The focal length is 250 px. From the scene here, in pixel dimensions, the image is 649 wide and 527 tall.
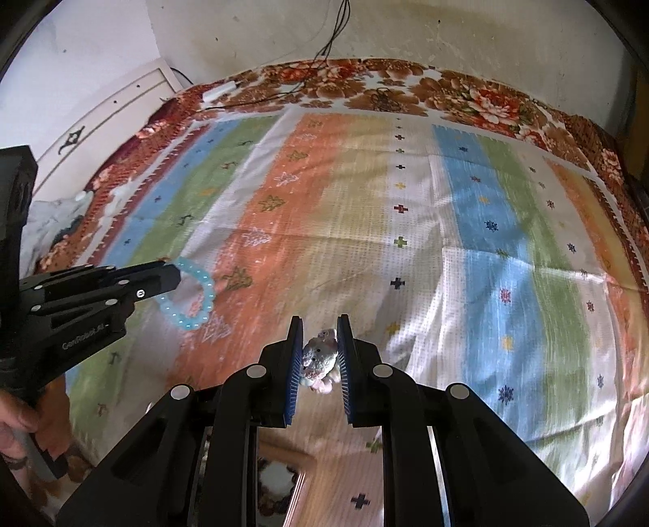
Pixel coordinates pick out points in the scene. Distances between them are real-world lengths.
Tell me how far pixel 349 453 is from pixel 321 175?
38.8 centimetres

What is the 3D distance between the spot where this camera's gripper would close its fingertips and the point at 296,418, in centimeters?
12.9

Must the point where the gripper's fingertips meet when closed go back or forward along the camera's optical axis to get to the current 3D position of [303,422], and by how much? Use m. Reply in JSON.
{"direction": "forward", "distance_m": 0.067}

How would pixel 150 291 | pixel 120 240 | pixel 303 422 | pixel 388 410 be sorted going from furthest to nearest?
pixel 120 240 > pixel 303 422 > pixel 150 291 > pixel 388 410

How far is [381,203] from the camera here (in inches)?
13.53

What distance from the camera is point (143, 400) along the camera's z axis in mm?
203

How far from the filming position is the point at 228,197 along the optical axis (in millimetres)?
393

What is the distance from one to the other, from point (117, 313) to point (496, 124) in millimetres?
847

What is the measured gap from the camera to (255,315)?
0.27 metres

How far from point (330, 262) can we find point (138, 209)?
1.418 ft

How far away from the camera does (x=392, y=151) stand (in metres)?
0.42

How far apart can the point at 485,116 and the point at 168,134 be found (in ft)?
3.26

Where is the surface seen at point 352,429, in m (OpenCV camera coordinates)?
(0.026, 0.147, 0.187)

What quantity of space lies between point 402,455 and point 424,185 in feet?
1.27

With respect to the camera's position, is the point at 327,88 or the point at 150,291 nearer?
the point at 150,291

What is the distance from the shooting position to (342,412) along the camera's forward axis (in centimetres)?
20.0

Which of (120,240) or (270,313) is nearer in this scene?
(270,313)

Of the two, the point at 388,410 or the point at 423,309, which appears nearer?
the point at 388,410

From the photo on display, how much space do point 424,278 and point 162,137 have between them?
86.9 cm

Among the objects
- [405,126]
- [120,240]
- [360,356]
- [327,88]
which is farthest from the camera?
[327,88]

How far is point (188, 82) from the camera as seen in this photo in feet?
2.77

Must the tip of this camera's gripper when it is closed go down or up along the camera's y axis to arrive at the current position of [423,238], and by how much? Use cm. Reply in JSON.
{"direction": "up", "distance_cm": 7.2}

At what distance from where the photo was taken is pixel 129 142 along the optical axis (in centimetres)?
63.7

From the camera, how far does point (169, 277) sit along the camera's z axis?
0.15m

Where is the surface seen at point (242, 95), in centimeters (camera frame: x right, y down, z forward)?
(-28.6, -60.2, 69.9)

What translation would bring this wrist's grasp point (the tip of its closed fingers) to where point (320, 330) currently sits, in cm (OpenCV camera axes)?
(-0.5, 3.0, 12.3)

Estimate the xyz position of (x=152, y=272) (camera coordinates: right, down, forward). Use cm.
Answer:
(-11.3, 0.4, 13.7)
